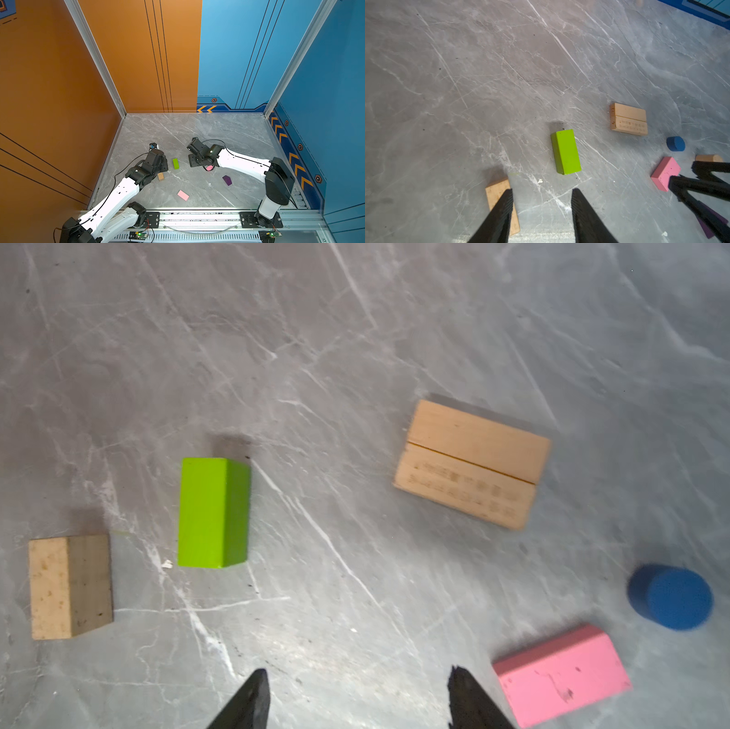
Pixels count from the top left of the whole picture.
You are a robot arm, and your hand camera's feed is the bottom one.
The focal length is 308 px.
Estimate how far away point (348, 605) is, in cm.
19.6
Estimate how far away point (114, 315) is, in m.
0.227
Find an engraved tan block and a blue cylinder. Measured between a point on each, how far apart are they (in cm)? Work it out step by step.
Engraved tan block: pixel (472, 464), depth ≈ 17.3 cm
Blue cylinder: pixel (672, 596), depth ≈ 15.6 cm
Difference in the image plane ≈ 11.6 cm
Depth difference = 17.3 - 15.6 = 1.7 cm
Distance = sqrt(difference in the image plane^2 + depth difference^2) = sqrt(11.6^2 + 1.7^2) = 11.7 cm
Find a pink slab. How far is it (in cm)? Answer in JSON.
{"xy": [562, 675], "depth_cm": 16.3}
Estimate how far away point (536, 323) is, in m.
0.184
